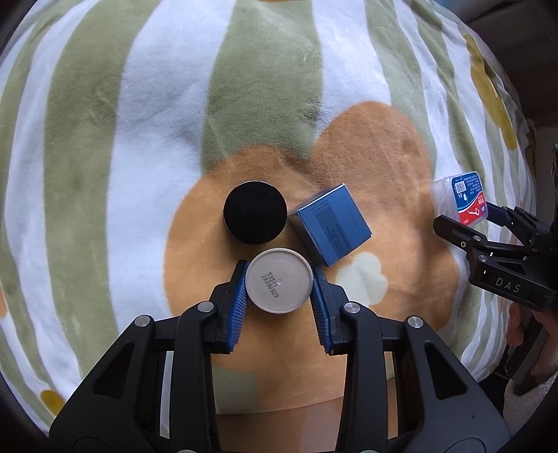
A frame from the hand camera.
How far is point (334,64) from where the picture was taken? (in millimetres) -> 135
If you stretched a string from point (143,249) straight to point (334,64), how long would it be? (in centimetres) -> 19.1
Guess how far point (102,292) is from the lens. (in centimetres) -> 10.3
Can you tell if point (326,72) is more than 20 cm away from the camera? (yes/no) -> no
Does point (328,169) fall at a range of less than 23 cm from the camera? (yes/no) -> yes
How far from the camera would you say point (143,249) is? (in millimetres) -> 112
